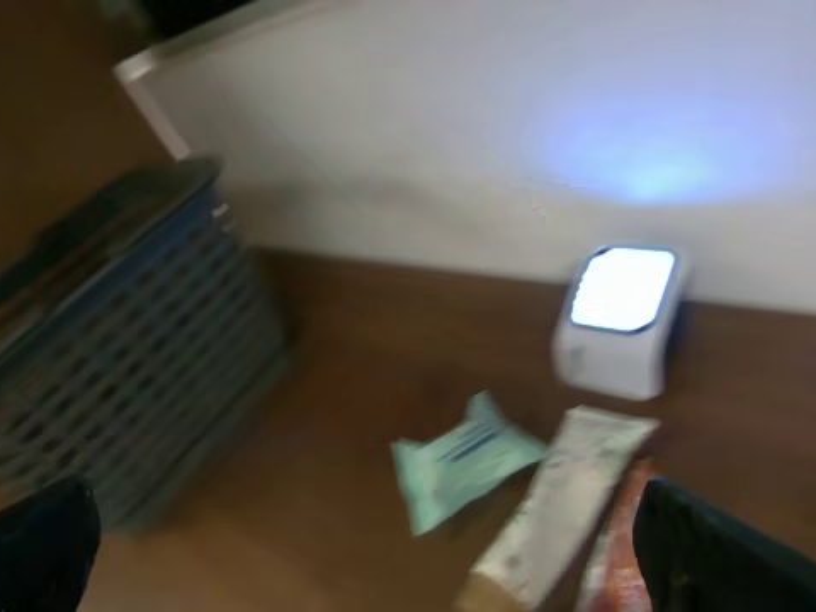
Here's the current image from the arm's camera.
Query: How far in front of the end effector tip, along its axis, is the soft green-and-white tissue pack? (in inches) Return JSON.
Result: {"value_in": 12.0}
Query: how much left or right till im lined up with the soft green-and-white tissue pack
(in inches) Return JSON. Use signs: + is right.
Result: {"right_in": 3.0}
